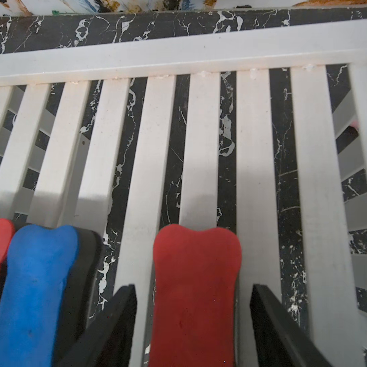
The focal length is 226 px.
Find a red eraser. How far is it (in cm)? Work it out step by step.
Pixel: (197, 253)
Endpoints: (154, 295), (234, 298)
Apparent size = √((234 − 154)² + (298 − 295)²) = 80 px
Real size ≈ 3.2 cm
Distance from the camera = focal length × real size / apparent size = 226 × 3.2 / 80 = 9.0 cm
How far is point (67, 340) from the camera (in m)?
0.094
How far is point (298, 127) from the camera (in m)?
0.125
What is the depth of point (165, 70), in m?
0.149
